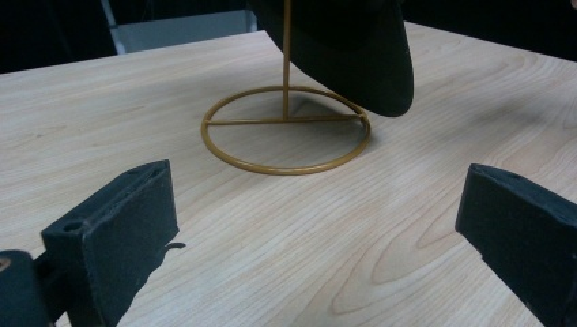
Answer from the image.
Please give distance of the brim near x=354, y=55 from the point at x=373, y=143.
8.2 cm
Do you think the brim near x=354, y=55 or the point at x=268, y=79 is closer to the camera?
The brim near x=354, y=55
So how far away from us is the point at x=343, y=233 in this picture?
18.1 cm
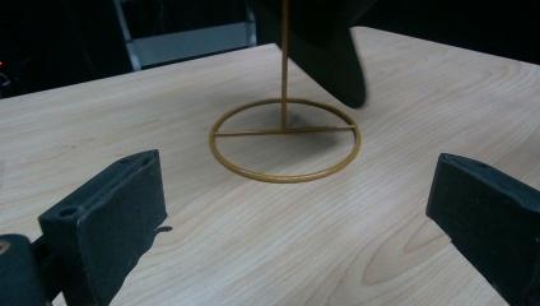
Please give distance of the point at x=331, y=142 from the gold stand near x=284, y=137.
4.9 cm
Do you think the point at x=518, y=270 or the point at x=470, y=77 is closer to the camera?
The point at x=518, y=270
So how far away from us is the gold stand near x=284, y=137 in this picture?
29.3 cm
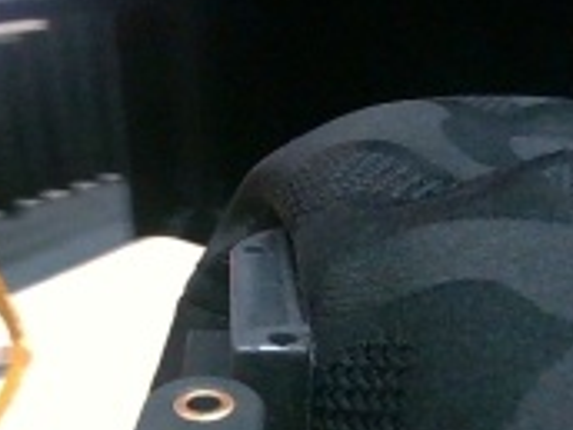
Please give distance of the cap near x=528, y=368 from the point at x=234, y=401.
2.9 cm
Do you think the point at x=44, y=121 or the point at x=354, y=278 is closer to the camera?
The point at x=354, y=278
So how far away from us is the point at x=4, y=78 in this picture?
223.7 cm
